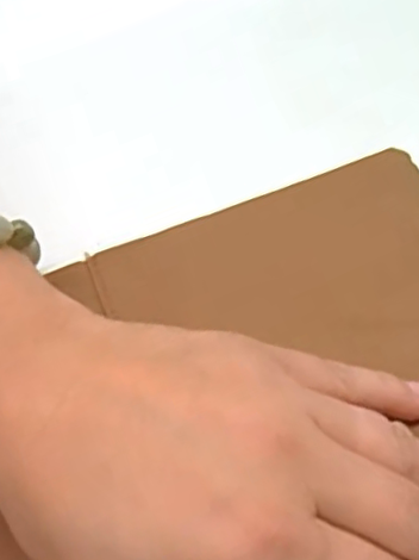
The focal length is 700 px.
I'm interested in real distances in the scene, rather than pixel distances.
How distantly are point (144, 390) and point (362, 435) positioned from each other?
62mm

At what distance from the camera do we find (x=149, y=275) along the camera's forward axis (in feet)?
0.860

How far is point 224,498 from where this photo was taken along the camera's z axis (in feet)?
0.602

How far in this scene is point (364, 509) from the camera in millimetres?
194

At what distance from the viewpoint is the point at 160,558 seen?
0.183 metres

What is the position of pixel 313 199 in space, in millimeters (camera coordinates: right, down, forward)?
(41, -33, 281)

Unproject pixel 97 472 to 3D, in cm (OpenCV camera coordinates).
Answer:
(-3.0, 4.9, 19.1)

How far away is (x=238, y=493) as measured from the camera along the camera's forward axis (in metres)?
0.184

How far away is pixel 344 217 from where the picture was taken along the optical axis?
27.9 cm

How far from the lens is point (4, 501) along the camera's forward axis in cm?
20.2

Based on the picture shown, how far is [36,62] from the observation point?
412 mm

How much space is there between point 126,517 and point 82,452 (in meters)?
0.020

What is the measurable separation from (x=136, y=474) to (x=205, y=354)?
4.2cm

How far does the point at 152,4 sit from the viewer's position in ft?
1.275

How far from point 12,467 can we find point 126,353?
0.144 feet

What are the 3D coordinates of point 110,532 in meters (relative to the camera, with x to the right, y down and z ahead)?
(-0.026, 0.062, 0.187)
